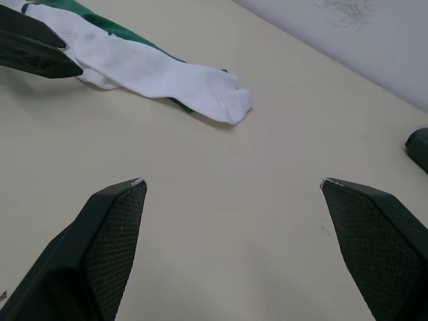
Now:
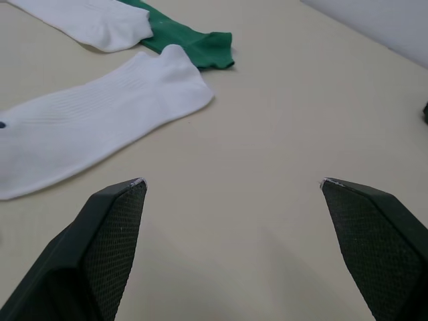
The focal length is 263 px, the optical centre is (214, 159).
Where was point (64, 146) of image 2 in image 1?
[64, 184]
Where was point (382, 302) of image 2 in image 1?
on the gripper
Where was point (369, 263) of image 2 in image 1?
on the gripper
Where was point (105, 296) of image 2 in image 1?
on the gripper
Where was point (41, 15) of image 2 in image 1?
hidden
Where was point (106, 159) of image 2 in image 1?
hidden
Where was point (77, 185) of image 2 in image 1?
hidden
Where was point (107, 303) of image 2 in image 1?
on the gripper
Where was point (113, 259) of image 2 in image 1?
on the gripper
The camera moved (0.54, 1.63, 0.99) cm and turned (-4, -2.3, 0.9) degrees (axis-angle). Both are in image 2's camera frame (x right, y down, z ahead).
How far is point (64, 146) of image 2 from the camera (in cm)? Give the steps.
In image 1: (64, 184)
Lens distortion: small
Corrected for the turn = (64, 184) rotated by (4, 2.3, -0.9) degrees = (79, 167)
Parallax in y = 167 - 146 = 21 px
Pixels from centre = 167 - 159 = 8 px
Depth = (focal length * move down - pixels from centre * move ahead) / parallax = (263 * 1.63 - 8 * 0.99) / 21 = (428.69 - 7.92) / 21 = 420.77 / 21 = 20.0 cm
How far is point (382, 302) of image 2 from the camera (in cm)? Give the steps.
In image 1: it moves with the camera, so can't triangulate
Depth by eye ~ 6.7 cm
